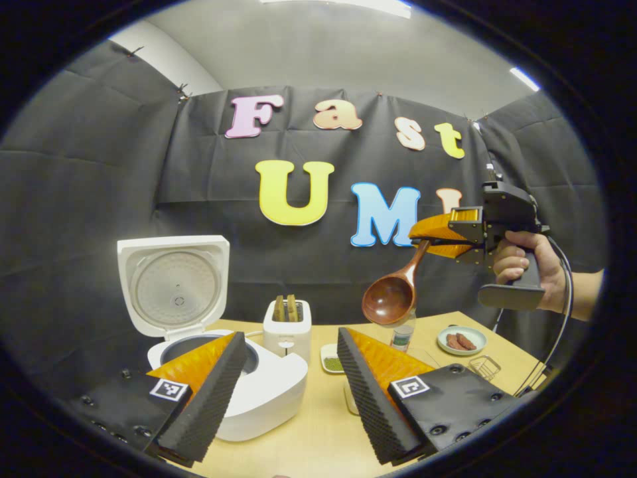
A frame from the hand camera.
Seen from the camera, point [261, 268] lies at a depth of 901 millimetres.
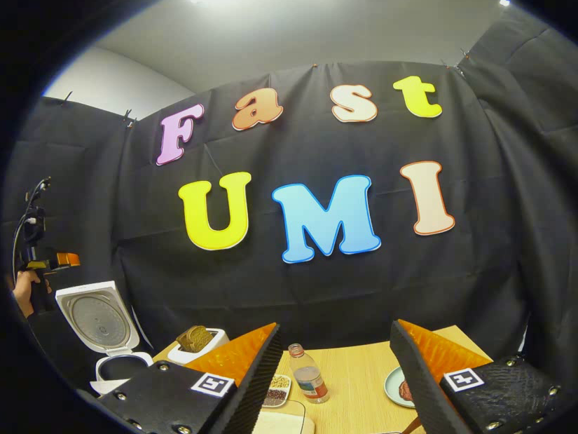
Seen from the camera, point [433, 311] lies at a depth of 628 millimetres.
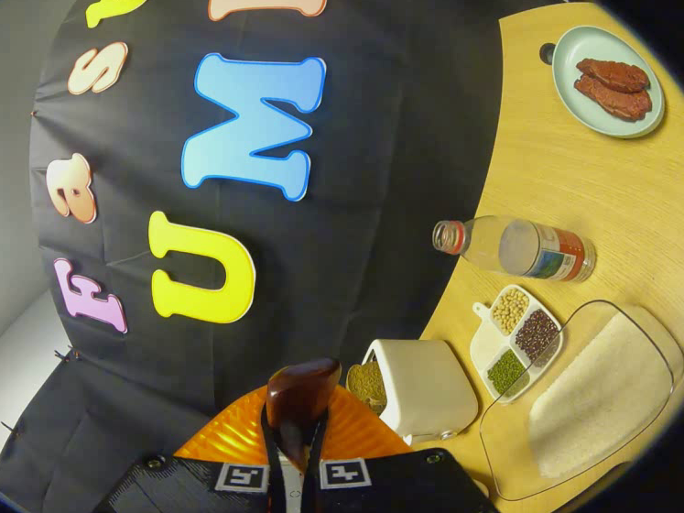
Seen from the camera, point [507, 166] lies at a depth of 452 millimetres.
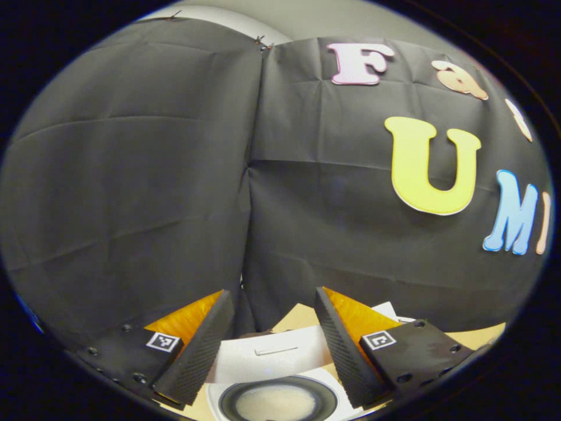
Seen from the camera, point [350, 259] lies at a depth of 596 millimetres.
